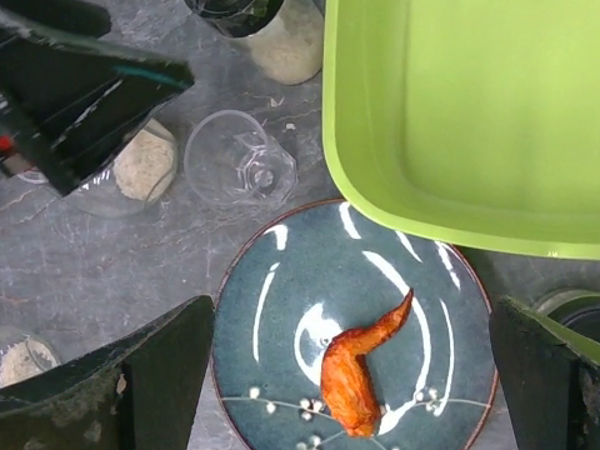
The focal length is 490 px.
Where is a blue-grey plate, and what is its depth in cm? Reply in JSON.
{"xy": [324, 270], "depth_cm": 36.8}
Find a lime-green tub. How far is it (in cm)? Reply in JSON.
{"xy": [531, 101], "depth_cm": 34.0}
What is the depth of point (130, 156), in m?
0.386
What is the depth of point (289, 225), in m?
0.361
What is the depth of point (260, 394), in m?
0.372
